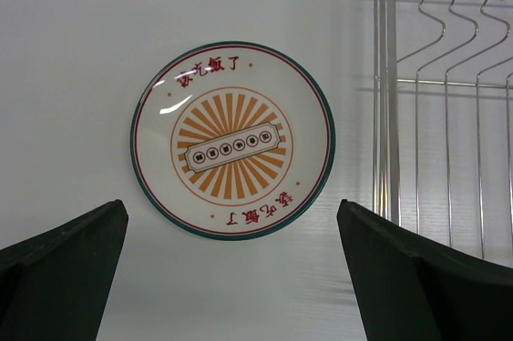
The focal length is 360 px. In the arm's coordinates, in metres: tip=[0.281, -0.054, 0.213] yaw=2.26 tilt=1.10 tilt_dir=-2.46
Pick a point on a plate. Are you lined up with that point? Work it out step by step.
Plate: pixel (231, 136)
Going straight down, the gripper lands at: (235, 230)
Offset right in the picture ≈ -0.004 m
Offset up in the picture ≈ 0.096 m
Picture right, in the arm's axes = (cos(yaw), sin(yaw)) = (cos(2.26), sin(2.26)) = (-0.636, 0.772)
Picture up, in the arm's axes = (-sin(yaw), cos(yaw)) = (-0.772, -0.636)
Move = offset right × picture right + offset up × picture up = -0.004 × (-0.636, 0.772) + 0.096 × (-0.772, -0.636) = (-0.072, -0.064) m
Goal = tip + move = (0.281, -0.054) + (-0.072, -0.064) = (0.209, -0.118) m
Distance to move = √((-0.072)² + (-0.064)²) = 0.096 m
Lined up (within 0.02 m)? 0.096 ≥ 0.02, so no
